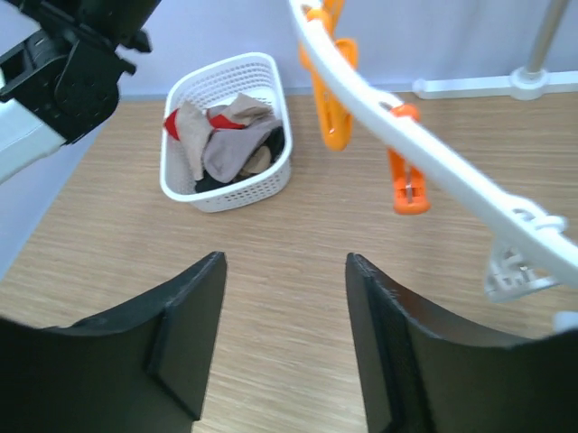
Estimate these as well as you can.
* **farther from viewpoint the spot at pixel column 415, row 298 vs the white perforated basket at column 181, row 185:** The white perforated basket at column 181, row 185.
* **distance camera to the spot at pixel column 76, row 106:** 26.6 cm.
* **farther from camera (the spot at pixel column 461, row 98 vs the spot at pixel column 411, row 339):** The spot at pixel column 461, row 98.
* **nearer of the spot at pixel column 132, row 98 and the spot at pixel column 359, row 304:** The spot at pixel column 359, row 304.
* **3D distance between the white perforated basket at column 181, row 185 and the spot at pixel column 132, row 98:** 43.6 cm.
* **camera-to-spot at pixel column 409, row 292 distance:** 9.9 cm.
